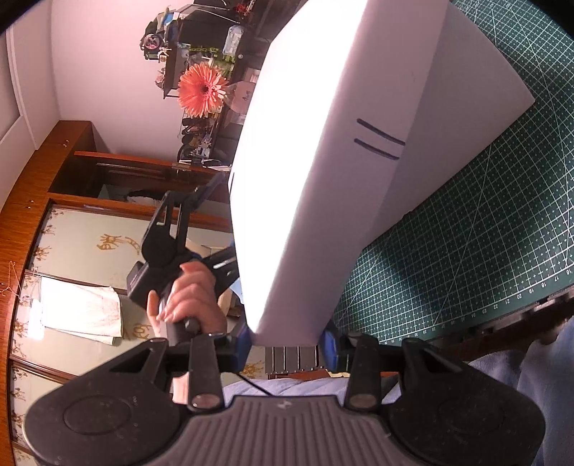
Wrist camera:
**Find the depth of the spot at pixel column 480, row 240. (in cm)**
15.6 centimetres

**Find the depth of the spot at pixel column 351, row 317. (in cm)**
30.2 centimetres

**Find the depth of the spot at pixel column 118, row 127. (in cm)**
218.9 centimetres

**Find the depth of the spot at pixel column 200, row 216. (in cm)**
213.4 centimetres

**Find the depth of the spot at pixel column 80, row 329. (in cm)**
148.2 centimetres

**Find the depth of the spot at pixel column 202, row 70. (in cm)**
36.4 centimetres

